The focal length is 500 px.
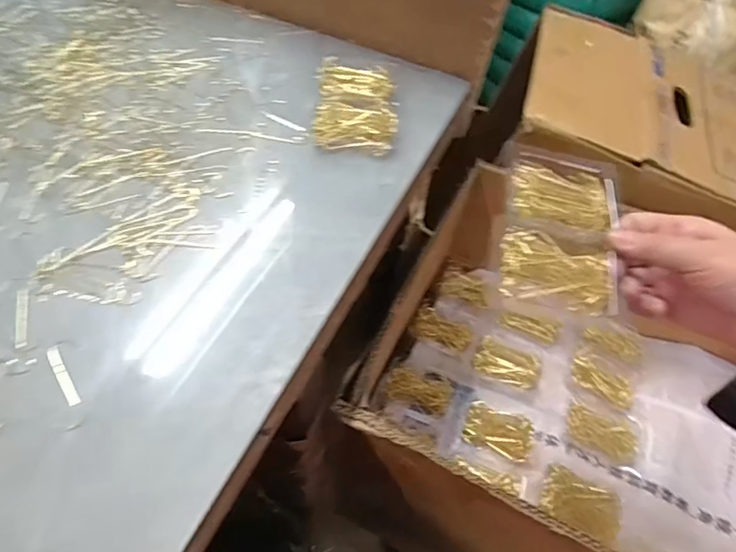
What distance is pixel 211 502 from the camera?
271 mm

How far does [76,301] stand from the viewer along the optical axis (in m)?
0.333

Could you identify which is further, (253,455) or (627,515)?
(627,515)

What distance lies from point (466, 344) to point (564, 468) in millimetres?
163

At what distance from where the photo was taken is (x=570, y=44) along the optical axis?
2.279ft

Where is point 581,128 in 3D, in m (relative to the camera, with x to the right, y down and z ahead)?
(0.259, -0.180, 0.613)

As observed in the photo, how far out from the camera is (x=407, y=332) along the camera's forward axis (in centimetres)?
61.2

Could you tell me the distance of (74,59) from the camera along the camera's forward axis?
1.621 ft

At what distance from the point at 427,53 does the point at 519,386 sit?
0.383m

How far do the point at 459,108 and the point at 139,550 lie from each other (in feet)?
1.502

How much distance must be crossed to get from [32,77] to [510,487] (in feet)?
2.027

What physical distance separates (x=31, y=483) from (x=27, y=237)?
0.185 m

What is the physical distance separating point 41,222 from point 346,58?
12.74 inches

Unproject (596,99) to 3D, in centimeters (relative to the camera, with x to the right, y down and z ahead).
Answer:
(29.2, -22.6, 64.6)

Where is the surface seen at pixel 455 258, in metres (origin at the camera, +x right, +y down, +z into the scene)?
(0.110, -0.023, 0.636)

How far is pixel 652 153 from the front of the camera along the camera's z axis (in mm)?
621

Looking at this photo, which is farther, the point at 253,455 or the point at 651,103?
the point at 651,103

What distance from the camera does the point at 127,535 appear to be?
25.6 cm

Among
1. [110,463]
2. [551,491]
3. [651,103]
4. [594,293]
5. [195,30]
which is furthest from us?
[651,103]

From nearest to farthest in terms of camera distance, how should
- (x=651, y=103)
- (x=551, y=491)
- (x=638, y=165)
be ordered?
(x=551, y=491) < (x=638, y=165) < (x=651, y=103)

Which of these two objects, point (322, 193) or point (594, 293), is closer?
point (594, 293)

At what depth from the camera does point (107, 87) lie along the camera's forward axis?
47.4 cm

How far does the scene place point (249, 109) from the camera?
0.474m
